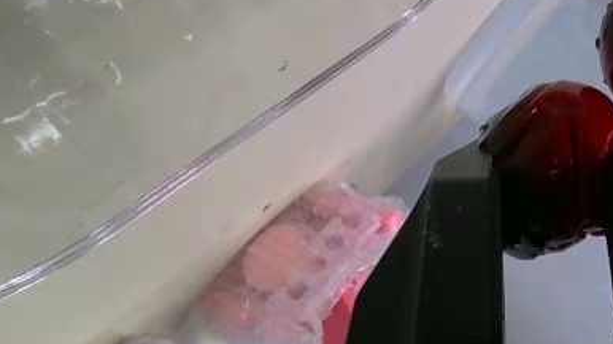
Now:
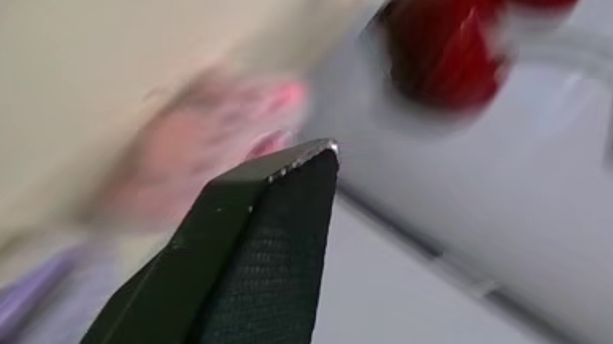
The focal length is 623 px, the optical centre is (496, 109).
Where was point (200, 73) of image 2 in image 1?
[310, 188]
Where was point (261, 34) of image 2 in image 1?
[369, 149]
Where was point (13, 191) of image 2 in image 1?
[127, 308]
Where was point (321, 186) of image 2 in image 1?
on the gripper
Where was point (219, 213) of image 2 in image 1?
on the gripper
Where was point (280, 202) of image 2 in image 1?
on the gripper
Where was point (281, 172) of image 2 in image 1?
on the gripper
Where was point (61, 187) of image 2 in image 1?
[167, 301]
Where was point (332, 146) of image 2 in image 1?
on the gripper
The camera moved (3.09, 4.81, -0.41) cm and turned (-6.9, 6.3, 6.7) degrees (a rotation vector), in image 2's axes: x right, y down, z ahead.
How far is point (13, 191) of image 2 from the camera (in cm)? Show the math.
Same point in image 1: (127, 308)
Lens distortion: too large to triangulate
Depth by eye: about 31.4 cm
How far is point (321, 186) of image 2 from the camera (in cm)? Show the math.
Same point in image 1: it moves with the camera, so can't triangulate
Depth by eye: about 9.5 cm
